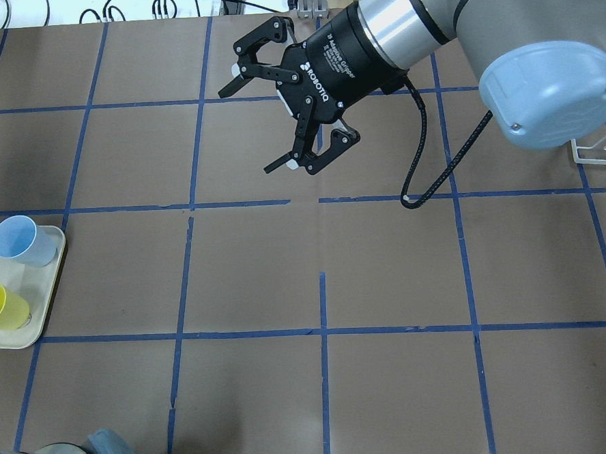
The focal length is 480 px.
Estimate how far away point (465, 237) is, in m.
0.839
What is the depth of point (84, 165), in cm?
94.4
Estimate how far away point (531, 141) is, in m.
0.320
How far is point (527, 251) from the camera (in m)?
0.827
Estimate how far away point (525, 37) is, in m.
0.297
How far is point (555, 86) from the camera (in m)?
0.283
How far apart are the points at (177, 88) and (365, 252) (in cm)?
53.1
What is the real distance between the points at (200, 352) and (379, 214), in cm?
39.0
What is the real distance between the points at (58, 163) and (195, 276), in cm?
38.3
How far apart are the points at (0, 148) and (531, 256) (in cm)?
105.1
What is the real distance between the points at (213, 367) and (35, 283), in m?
0.360
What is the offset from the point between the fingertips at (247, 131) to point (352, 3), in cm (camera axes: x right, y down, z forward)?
10.3, -9.2, -10.4
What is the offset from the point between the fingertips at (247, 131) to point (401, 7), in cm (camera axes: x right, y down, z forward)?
13.9, -7.5, -13.6
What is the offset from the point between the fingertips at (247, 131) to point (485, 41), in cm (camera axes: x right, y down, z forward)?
18.5, -2.9, -19.1
